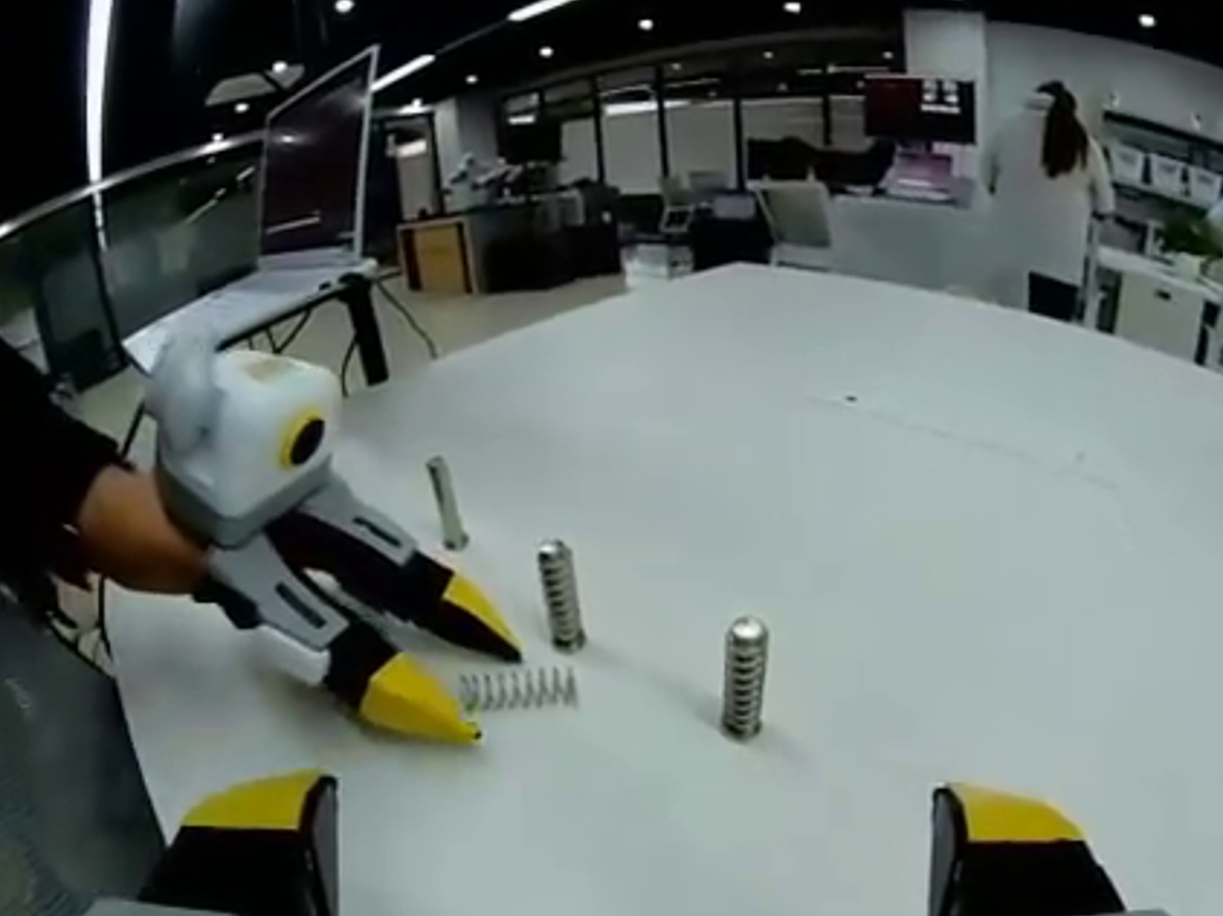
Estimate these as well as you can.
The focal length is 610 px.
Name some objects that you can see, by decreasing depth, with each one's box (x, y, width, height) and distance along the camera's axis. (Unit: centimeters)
1. wooden cabinet: [400, 217, 81, 79]; 504.5 cm
2. black monitor: [498, 122, 64, 43]; 457.3 cm
3. black monitor: [814, 142, 82, 49]; 433.1 cm
4. black monitor: [864, 75, 113, 70]; 254.2 cm
5. laptop: [122, 46, 255, 328]; 56.7 cm
6. black monitor: [258, 46, 119, 212]; 56.0 cm
7. metal spring: [458, 667, 119, 46]; 27.3 cm
8. metal spring: [536, 539, 49, 113]; 27.1 cm
9. metal spring: [722, 617, 46, 122]; 21.3 cm

